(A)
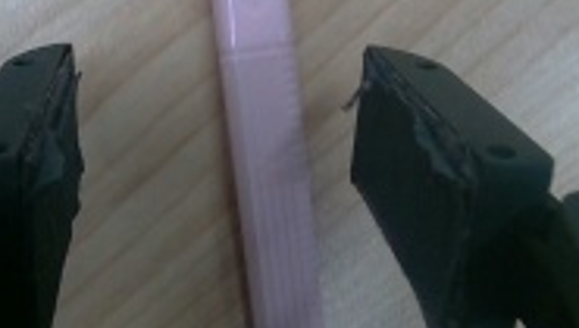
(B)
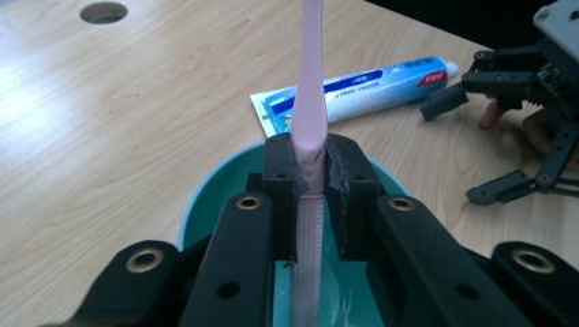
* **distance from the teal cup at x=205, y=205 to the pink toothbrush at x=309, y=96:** 5.5cm
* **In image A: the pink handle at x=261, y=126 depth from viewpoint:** 11.6cm
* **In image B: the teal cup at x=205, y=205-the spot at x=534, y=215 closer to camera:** the teal cup at x=205, y=205
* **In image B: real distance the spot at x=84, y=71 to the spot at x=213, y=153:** 16.0cm
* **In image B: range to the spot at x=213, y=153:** 24.0cm
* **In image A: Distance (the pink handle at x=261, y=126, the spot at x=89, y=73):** 3.1cm
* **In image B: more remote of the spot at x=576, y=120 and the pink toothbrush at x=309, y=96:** the spot at x=576, y=120
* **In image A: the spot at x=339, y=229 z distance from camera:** 13.1cm
